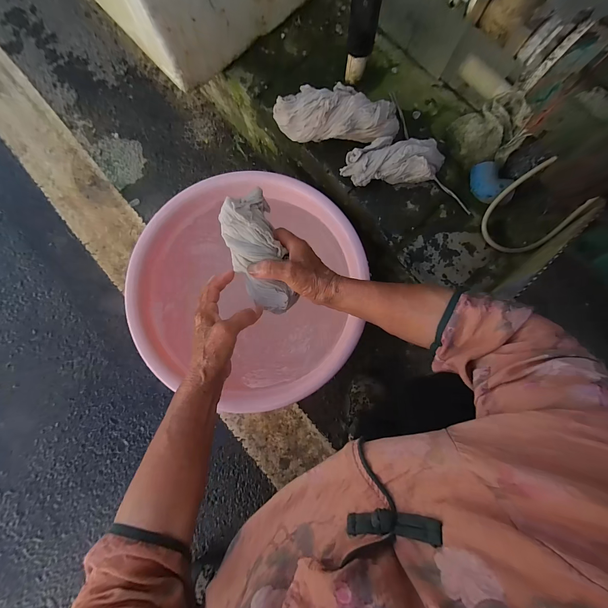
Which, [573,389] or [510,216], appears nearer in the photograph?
[573,389]

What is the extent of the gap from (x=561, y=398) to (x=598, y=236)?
229 mm

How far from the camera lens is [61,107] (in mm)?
732

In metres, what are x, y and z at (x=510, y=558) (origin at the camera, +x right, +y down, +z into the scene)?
(0.109, 0.134, 0.144)

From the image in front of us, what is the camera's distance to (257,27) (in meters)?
0.483

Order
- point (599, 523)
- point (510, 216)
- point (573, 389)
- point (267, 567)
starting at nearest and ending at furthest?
1. point (599, 523)
2. point (573, 389)
3. point (267, 567)
4. point (510, 216)

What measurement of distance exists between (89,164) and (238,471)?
850 millimetres

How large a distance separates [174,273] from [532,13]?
0.606 meters

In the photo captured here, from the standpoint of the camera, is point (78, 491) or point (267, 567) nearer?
point (267, 567)

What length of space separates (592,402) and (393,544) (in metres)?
0.167

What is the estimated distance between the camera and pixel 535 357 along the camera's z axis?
0.230 metres

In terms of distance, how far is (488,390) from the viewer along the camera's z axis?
0.751 ft

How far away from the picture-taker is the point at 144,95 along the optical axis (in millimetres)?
728

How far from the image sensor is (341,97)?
0.415m

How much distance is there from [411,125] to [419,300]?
36.0 centimetres

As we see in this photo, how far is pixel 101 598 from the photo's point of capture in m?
0.232

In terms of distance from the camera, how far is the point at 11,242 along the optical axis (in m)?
0.691

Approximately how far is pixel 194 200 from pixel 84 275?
0.377m

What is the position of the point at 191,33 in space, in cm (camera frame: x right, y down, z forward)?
(-17.3, -41.3, 41.8)

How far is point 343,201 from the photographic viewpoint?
508mm

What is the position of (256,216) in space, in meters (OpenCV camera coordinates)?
(-0.059, -0.109, 0.341)

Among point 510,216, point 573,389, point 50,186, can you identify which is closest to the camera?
point 573,389

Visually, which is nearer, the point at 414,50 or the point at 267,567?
the point at 267,567
